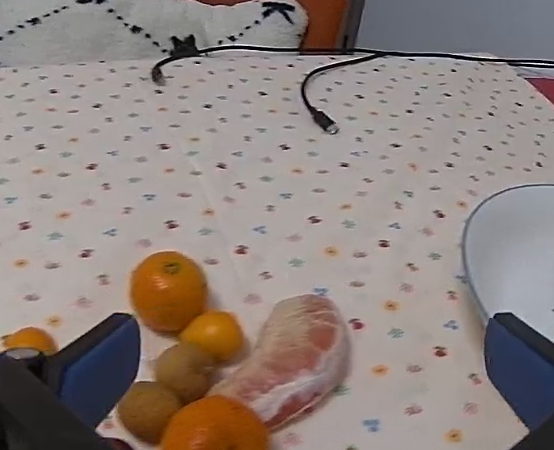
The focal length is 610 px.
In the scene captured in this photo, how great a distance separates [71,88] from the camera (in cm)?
48.1

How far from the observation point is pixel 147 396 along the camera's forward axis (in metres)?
0.238

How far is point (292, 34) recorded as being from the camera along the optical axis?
83.4cm

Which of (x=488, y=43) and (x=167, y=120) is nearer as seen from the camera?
(x=167, y=120)

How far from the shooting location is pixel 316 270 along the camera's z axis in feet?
1.132

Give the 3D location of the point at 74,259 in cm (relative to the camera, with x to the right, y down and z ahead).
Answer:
(-11.2, 2.0, 32.6)

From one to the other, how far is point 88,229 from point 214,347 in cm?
12.2

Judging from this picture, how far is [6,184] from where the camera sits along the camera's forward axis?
0.367 m

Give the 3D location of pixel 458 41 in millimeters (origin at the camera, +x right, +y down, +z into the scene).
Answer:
(463, -468, 1464)

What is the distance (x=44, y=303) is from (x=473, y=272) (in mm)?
221

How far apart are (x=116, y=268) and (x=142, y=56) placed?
56.6cm

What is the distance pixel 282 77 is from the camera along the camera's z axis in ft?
1.792

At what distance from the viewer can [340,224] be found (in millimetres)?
381

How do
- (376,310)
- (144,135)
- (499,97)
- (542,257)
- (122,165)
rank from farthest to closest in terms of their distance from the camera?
(499,97), (144,135), (122,165), (542,257), (376,310)

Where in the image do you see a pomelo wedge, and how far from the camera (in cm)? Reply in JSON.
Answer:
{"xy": [301, 357], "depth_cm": 26.9}

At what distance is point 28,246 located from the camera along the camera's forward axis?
32.6 cm

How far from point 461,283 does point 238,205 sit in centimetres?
14.5

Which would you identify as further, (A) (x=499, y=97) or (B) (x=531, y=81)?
(B) (x=531, y=81)
